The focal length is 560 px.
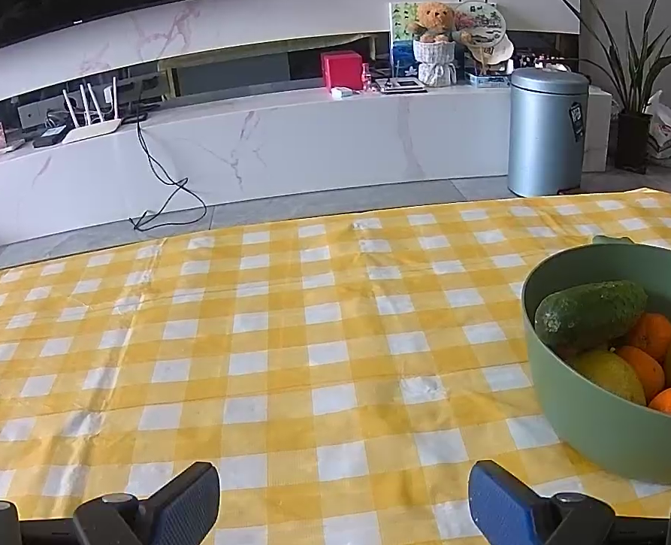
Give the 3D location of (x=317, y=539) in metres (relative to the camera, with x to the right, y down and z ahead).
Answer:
(-0.010, 0.147, 0.286)

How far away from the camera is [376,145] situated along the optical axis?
1823 millimetres

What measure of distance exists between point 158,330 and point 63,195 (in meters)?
1.514

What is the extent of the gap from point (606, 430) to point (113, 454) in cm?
31.5

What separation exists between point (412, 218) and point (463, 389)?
0.293 metres

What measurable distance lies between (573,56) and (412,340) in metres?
1.991

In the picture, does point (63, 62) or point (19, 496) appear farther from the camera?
point (63, 62)

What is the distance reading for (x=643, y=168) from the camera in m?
1.931

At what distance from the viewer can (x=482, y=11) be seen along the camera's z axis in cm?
183.2

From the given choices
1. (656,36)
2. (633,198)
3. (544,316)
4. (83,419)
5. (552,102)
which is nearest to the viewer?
(544,316)

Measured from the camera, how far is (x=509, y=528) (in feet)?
0.365

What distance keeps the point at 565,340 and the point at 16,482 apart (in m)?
0.373

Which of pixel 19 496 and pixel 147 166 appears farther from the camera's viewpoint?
pixel 147 166

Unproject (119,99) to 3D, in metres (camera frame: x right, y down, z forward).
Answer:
(-0.769, -0.635, 1.847)

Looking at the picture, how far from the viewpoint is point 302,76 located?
1.961 meters

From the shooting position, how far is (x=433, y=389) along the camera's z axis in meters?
0.388

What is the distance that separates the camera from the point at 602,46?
195.2 centimetres

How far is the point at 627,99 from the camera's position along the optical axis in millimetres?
1890

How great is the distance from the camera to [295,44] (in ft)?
6.232

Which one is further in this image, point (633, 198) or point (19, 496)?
point (633, 198)

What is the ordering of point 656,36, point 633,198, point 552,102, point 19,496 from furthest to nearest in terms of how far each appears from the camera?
point 656,36 > point 552,102 > point 633,198 > point 19,496

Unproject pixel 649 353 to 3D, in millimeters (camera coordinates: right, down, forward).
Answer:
(229, 54, 361)

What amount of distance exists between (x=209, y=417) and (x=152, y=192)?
1554 mm
